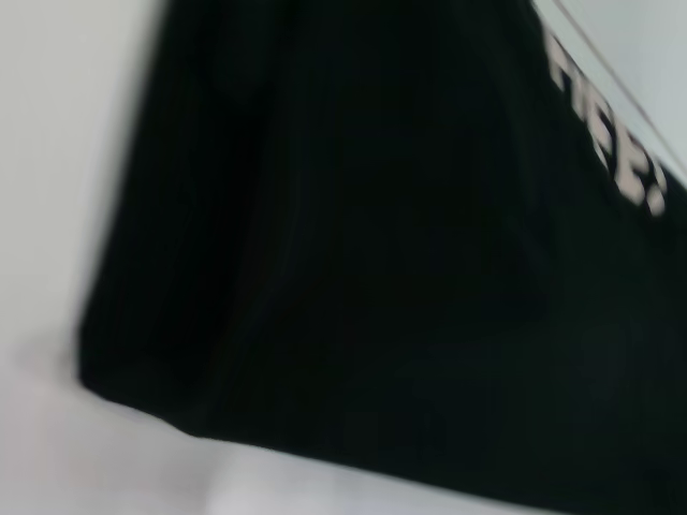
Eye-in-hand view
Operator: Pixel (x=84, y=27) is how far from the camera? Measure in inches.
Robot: 7.1 inches
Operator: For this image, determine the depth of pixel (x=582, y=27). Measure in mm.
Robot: 427 millimeters
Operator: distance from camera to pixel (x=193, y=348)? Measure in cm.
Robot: 21.7 centimeters
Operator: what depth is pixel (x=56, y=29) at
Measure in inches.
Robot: 7.0 inches
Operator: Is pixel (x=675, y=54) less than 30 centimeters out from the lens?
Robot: No
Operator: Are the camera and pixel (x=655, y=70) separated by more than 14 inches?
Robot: Yes
